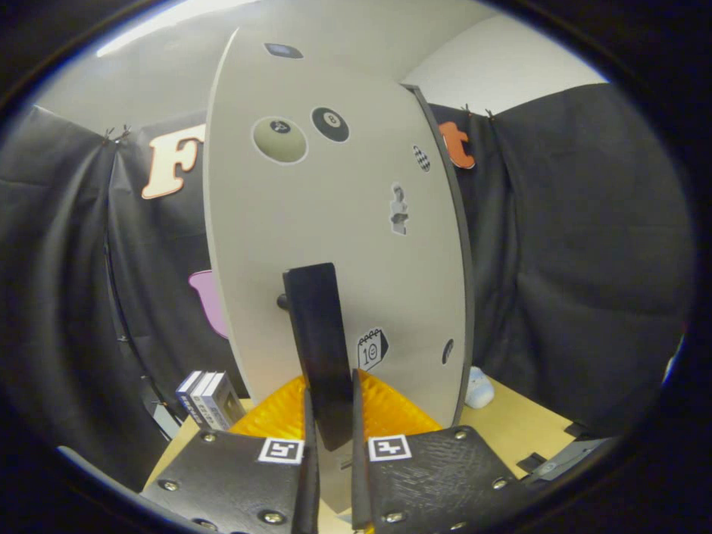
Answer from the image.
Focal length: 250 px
In camera coordinates, pixel (491, 357) has a depth of 109.6 cm.
Pixel (199, 223) lies at roughly 68.8 cm from the camera.
The vector from pixel (491, 357) to pixel (126, 298) has a length of 168.6 cm.
From the viewpoint of this photo, pixel (195, 181) is 67.1 cm away.
